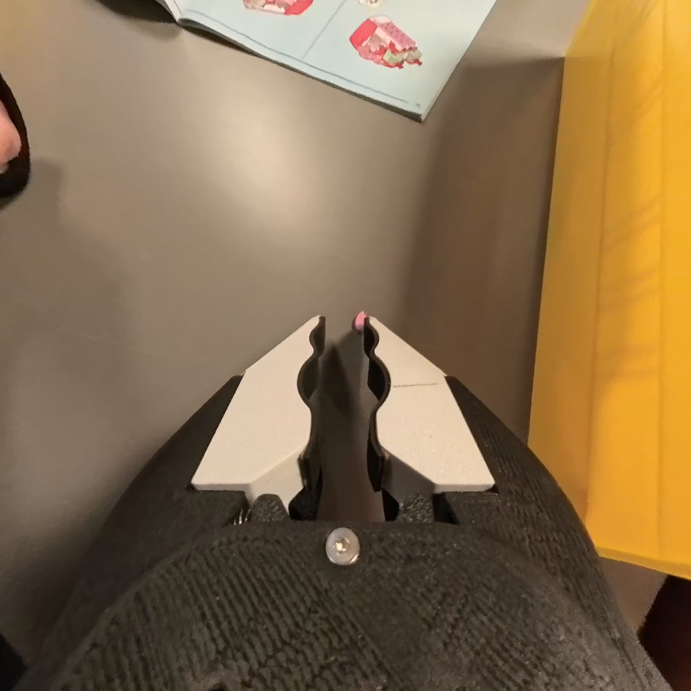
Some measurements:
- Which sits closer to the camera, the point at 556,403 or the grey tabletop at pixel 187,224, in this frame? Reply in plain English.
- Between the point at 556,403 and the grey tabletop at pixel 187,224, the one closer to the camera is the point at 556,403.
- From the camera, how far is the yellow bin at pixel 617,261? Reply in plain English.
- Looking through the camera, the yellow bin at pixel 617,261 is about 9.9 cm away.
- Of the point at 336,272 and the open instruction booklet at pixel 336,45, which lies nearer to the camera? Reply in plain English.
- When the point at 336,272 and the open instruction booklet at pixel 336,45 are compared by distance to the camera, the closer is the point at 336,272.
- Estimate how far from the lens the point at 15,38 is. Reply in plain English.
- From the lens, the point at 15,38 is about 21.5 cm away.
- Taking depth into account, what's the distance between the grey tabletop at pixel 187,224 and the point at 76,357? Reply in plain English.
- The actual distance between the grey tabletop at pixel 187,224 and the point at 76,357 is close to 9.9 cm.
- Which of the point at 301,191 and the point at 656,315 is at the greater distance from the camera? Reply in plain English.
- Comparing the point at 301,191 with the point at 656,315, the object at greater depth is the point at 301,191.
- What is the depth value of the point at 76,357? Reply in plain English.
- The image puts the point at 76,357 at a depth of 16.4 cm.
